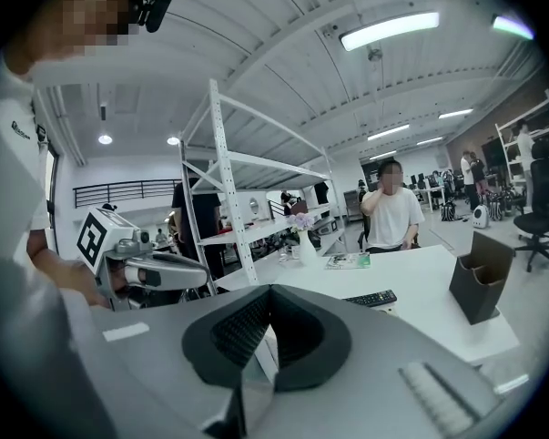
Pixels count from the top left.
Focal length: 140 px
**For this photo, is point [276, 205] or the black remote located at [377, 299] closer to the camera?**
The black remote located at [377, 299].

